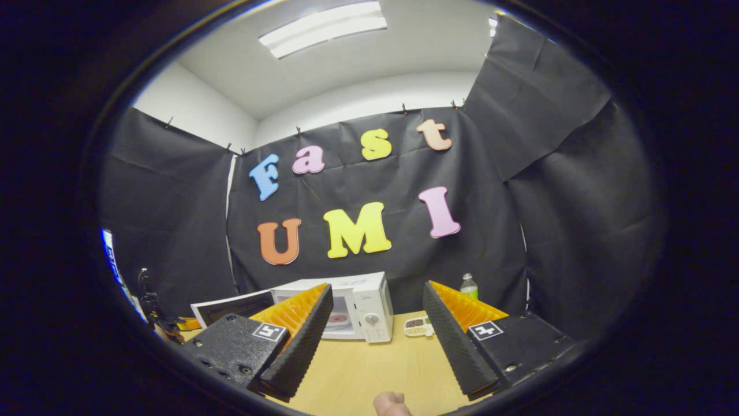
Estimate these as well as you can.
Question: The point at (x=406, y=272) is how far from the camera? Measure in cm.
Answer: Maybe 84.8 cm.

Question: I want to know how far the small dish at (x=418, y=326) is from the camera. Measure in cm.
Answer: The small dish at (x=418, y=326) sits about 54.0 cm away.

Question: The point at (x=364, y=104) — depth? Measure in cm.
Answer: Somewhere near 155.5 cm.

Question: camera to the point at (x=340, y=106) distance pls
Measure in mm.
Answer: Estimated at 1610 mm.

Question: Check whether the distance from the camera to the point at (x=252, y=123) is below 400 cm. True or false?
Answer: true

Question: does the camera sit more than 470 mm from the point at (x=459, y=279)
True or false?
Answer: true

